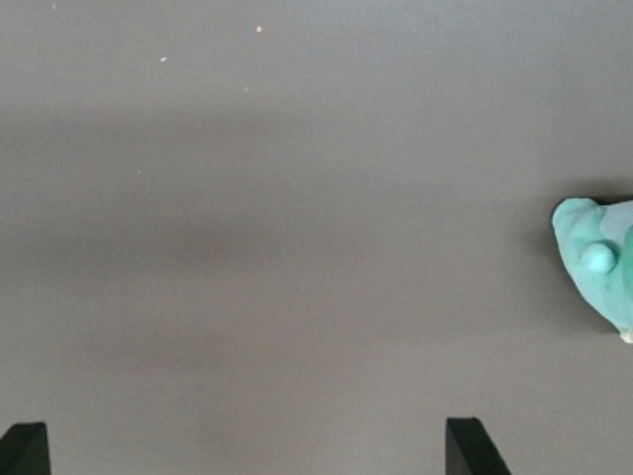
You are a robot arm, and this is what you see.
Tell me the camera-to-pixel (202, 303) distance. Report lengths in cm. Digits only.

60.4

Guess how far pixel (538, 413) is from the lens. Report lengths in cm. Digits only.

63.3

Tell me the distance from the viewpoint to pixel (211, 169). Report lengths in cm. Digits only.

56.7

